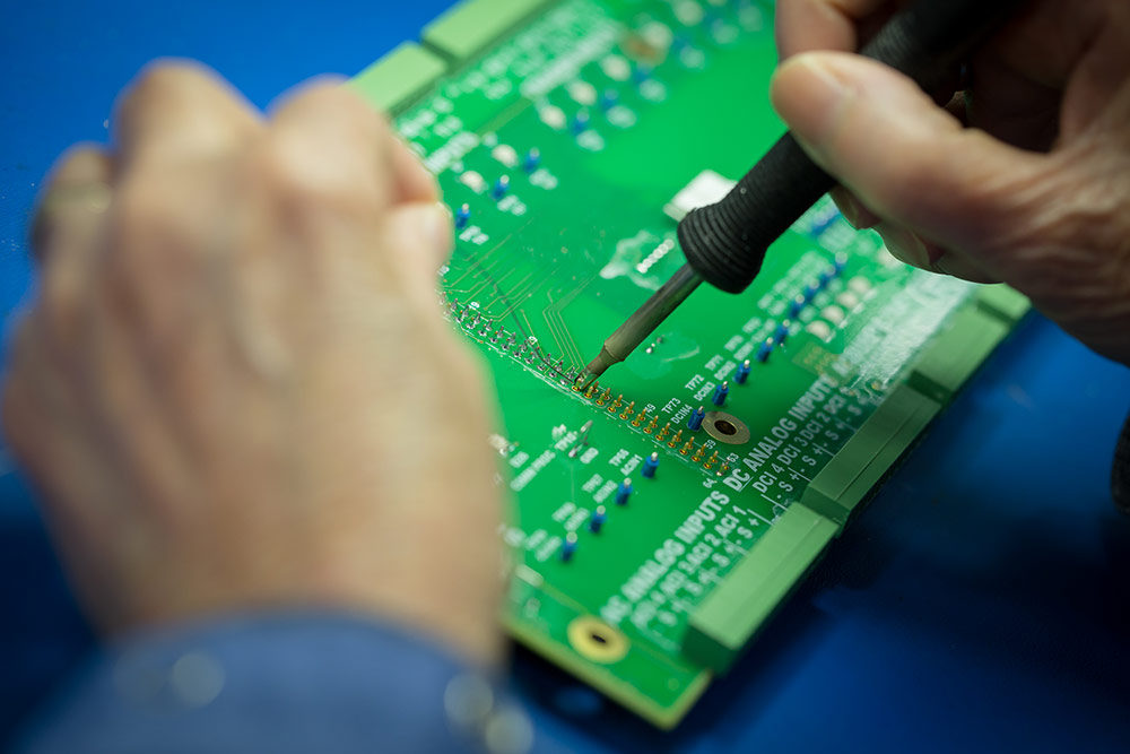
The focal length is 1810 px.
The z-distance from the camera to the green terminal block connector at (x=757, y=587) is 398 mm.
